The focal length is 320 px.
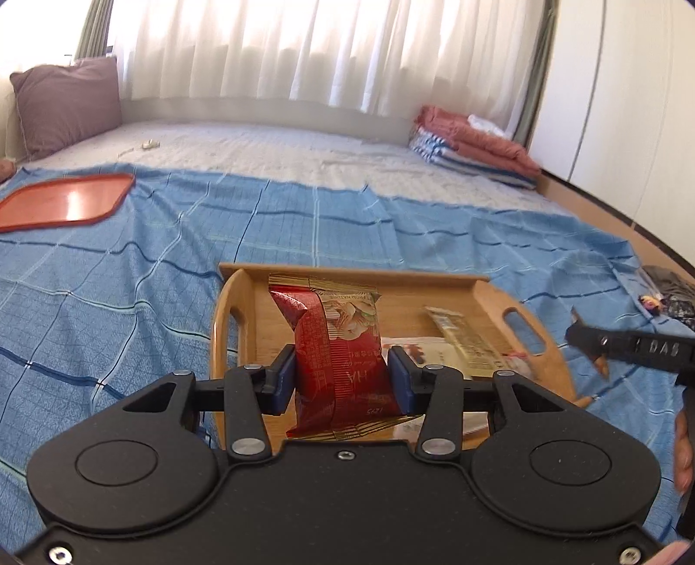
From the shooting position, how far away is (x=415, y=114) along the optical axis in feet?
4.986

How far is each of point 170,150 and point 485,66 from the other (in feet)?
5.237

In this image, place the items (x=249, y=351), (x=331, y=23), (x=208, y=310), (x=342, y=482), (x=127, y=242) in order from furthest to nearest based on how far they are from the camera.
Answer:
(x=331, y=23) → (x=127, y=242) → (x=208, y=310) → (x=249, y=351) → (x=342, y=482)

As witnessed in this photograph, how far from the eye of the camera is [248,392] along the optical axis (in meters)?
0.084

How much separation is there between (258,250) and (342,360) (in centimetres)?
33.4

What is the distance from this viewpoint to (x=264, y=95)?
1341 millimetres

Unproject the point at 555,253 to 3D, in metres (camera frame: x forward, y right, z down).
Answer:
(0.692, 0.521, -0.051)

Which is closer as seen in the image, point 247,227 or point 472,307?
point 472,307

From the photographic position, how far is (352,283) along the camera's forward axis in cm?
39.9

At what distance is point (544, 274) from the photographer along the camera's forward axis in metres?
0.523

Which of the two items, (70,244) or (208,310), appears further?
(70,244)

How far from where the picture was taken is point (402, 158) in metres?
1.298

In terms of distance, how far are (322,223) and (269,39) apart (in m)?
1.244

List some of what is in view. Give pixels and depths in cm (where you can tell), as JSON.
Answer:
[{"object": "dark cloth", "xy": [669, 296]}, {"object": "wooden tray", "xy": [222, 330], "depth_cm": 24.9}, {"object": "blue checked sheet", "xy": [130, 304], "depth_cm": 28.6}, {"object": "purple pillow", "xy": [65, 109]}, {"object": "red tray", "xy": [65, 200]}, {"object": "upright red snack packet", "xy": [339, 339], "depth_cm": 14.2}]

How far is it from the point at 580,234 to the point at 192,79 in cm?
171.7

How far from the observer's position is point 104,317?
0.865 ft

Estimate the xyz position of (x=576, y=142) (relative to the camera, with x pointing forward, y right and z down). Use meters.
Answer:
(1.091, 1.024, -0.588)

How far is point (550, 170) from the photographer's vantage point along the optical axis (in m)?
1.282
